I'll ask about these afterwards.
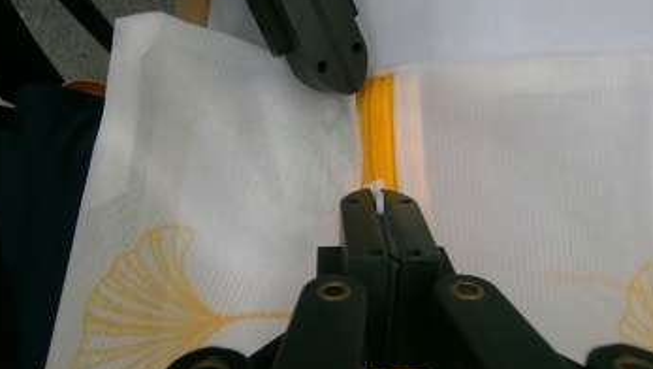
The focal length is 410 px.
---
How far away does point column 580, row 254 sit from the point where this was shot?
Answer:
Point column 580, row 254 sits about 11.7 centimetres away.
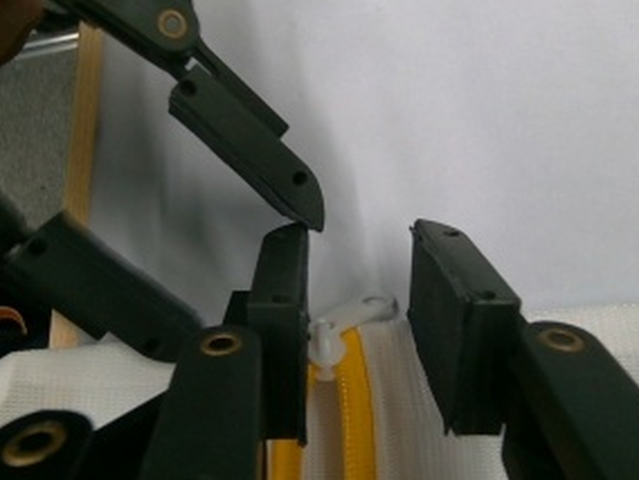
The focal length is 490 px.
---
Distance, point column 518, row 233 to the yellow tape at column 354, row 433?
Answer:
Straight line: 5.9 centimetres.
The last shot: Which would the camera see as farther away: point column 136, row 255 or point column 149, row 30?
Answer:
Looks like point column 136, row 255.
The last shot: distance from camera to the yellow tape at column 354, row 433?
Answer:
10.2 centimetres or so.
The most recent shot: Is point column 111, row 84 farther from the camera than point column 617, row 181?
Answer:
Yes
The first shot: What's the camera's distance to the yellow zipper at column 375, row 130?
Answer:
It's roughly 13.1 centimetres from the lens.
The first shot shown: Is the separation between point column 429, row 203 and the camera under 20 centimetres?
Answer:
Yes
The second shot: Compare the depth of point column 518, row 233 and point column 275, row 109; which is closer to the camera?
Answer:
Point column 518, row 233, by the look of it.
